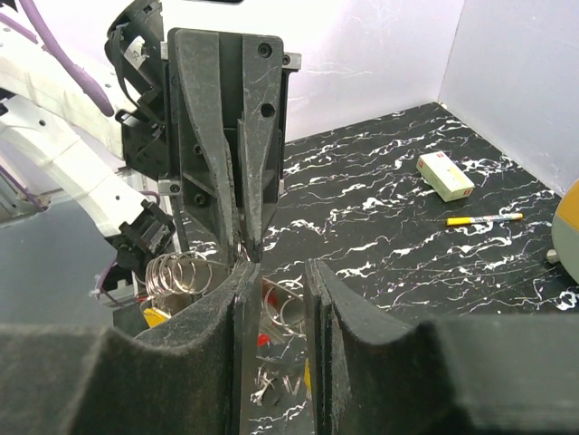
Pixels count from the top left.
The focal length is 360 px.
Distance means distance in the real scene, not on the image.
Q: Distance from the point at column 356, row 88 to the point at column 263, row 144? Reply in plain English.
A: The direct distance between the point at column 263, row 144 and the point at column 356, row 88 works out to 75.7 cm.
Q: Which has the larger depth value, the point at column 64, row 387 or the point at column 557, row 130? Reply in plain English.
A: Seen from the camera, of the point at column 64, row 387 and the point at column 557, row 130 the further one is the point at column 557, row 130.
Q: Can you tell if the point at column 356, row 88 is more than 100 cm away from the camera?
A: No.
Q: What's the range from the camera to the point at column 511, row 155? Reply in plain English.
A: In camera coordinates, the point at column 511, row 155 has a depth of 77.4 cm.
